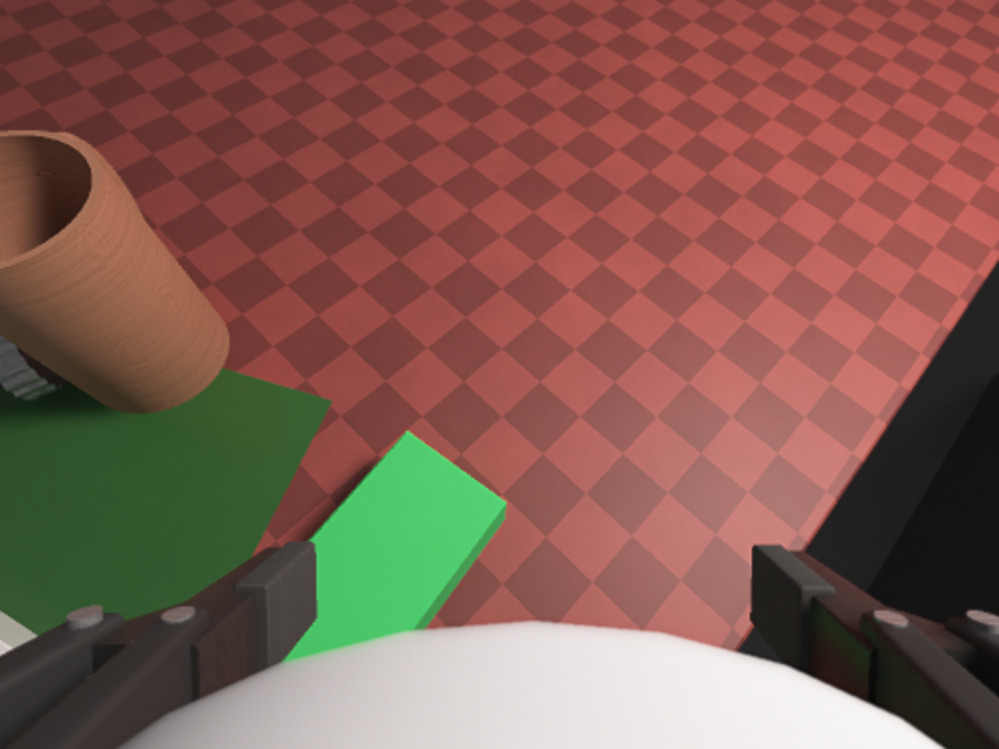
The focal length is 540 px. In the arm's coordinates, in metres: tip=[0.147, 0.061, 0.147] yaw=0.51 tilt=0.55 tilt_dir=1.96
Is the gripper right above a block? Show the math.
Block: pixel (396, 548)
Going straight down, the gripper lands at: (512, 621)
Error right in the image ≈ -0.050 m
Error up in the image ≈ 0.026 m
Image right, in the arm's axes = (cos(yaw), sin(yaw)) = (cos(0.51), sin(0.51)) = (0.873, 0.488)
Image up, in the arm's axes = (-sin(yaw), cos(yaw)) = (-0.488, 0.873)
Move = error right × image right + error up × image up = -0.050 × (0.873, 0.488) + 0.026 × (-0.488, 0.873) = (-0.056, -0.002) m
Target = tip + move = (0.147, 0.061) + (-0.056, -0.002) = (0.091, 0.059) m
Distance to move = √((-0.056)² + (-0.002)²) = 0.056 m
Lined up (within 0.02 m)? 0.056 ≥ 0.02, so no
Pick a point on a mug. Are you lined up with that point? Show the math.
Mug: pixel (70, 285)
Going straight down, the gripper lands at: (512, 621)
Error right in the image ≈ -0.171 m
Error up in the image ≈ 0.108 m
Image right, in the arm's axes = (cos(yaw), sin(yaw)) = (cos(0.51), sin(0.51)) = (0.873, 0.488)
Image up, in the arm's axes = (-sin(yaw), cos(yaw)) = (-0.488, 0.873)
Move = error right × image right + error up × image up = -0.171 × (0.873, 0.488) + 0.108 × (-0.488, 0.873) = (-0.202, 0.011) m
Target = tip + move = (0.147, 0.061) + (-0.202, 0.011) = (-0.055, 0.072) m
Distance to move = √((-0.202)² + 0.011²) = 0.202 m
Lined up (within 0.02 m)? 0.202 ≥ 0.02, so no
